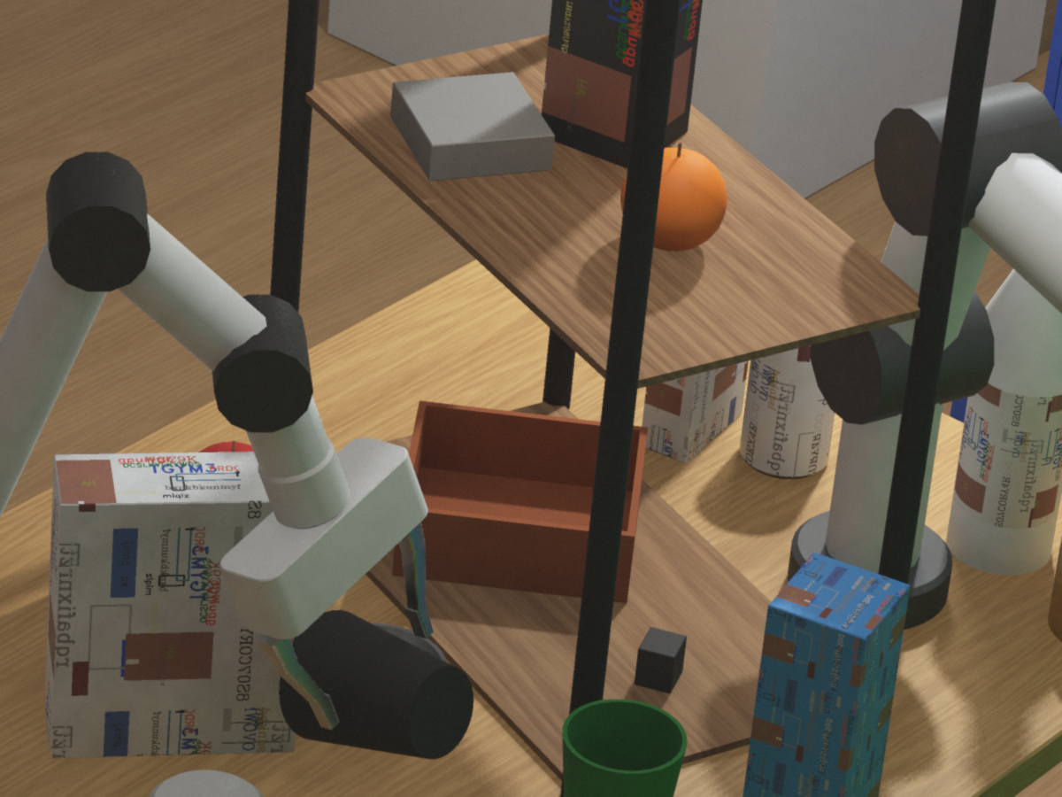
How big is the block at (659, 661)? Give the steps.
True size: about 4.0 cm
Edges: (653, 689), (667, 632)
Size in pixels = sqrt((667 - 653)^2 + (689 - 632)^2) = 59 px
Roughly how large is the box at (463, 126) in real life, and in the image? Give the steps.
True size: about 9.8 cm
Edges: (400, 132), (544, 120)
Size in pixels = sqrt((544 - 400)^2 + (132 - 120)^2) = 144 px
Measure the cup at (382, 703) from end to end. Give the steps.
True size: about 11.3 cm
Edges: (298, 661), (459, 741)
Size in pixels = sqrt((459 - 298)^2 + (741 - 661)^2) = 180 px
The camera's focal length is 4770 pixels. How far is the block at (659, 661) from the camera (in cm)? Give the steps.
Distance from the camera = focal length * true size / size in pixels = 4770 * 4.0 / 59 = 323.4 cm
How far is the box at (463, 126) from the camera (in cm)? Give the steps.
Distance from the camera = focal length * true size / size in pixels = 4770 * 9.8 / 144 = 324.6 cm
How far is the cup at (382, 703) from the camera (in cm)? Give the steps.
Distance from the camera = focal length * true size / size in pixels = 4770 * 11.3 / 180 = 299.4 cm
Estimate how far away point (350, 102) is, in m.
3.25
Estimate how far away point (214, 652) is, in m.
3.10
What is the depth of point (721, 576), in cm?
335.7
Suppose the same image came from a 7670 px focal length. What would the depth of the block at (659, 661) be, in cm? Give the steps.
Distance from the camera = focal length * true size / size in pixels = 7670 * 4.0 / 59 = 520.0 cm
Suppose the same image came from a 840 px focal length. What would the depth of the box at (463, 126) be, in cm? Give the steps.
Distance from the camera = focal length * true size / size in pixels = 840 * 9.8 / 144 = 57.2 cm
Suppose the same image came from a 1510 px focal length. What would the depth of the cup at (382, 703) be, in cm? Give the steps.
Distance from the camera = focal length * true size / size in pixels = 1510 * 11.3 / 180 = 94.8 cm
